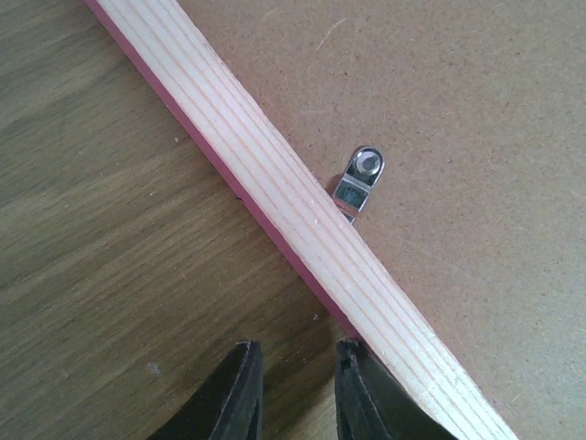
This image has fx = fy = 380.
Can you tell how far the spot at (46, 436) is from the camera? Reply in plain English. Roughly 8.7 cm.
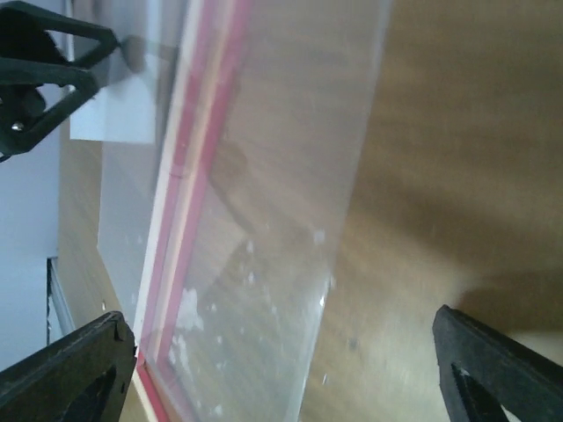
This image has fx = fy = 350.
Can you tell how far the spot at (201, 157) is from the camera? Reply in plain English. Roughly 18.5 cm.
